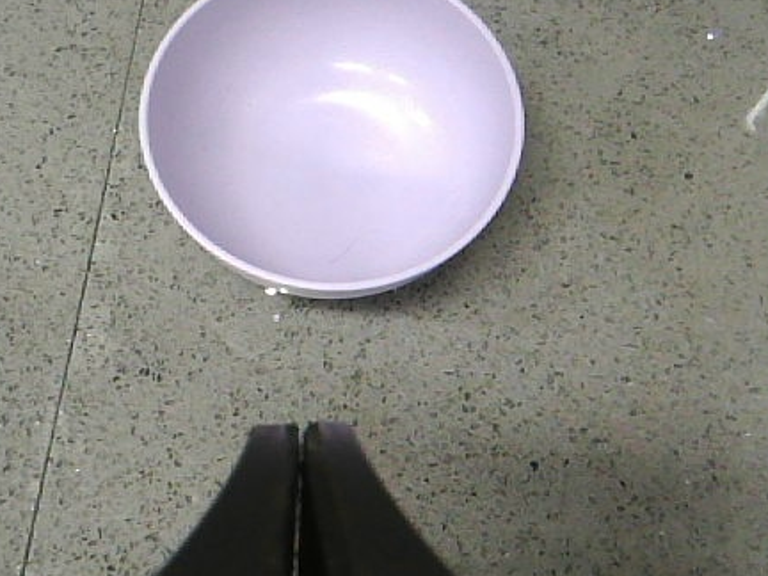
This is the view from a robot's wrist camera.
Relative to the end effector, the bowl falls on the right.
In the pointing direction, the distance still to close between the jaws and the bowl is 256 mm.
